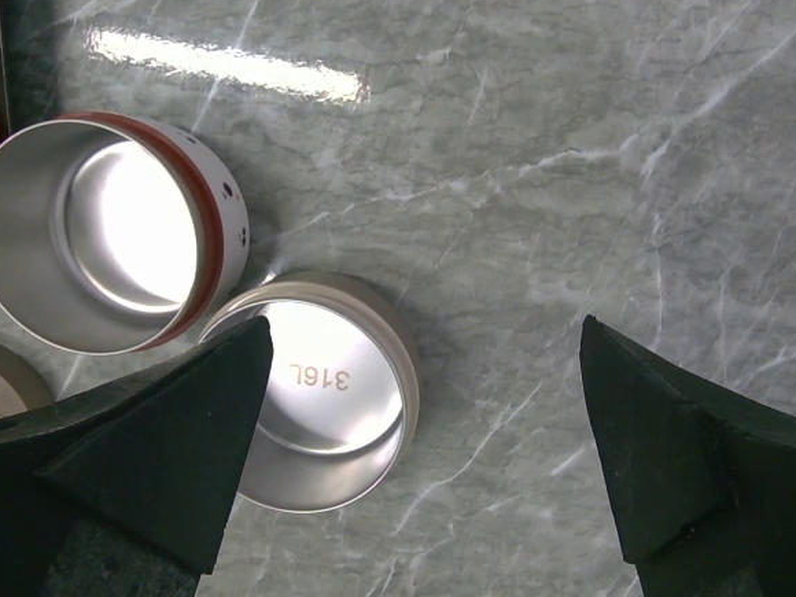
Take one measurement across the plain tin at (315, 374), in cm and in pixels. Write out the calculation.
Real size ≈ 11.7 cm
Edges: (290, 274), (347, 503)
Size in pixels = √((347 − 290)² + (503 − 274)²) = 236 px
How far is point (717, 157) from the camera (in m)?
0.274
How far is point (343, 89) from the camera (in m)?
0.279
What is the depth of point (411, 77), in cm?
27.5
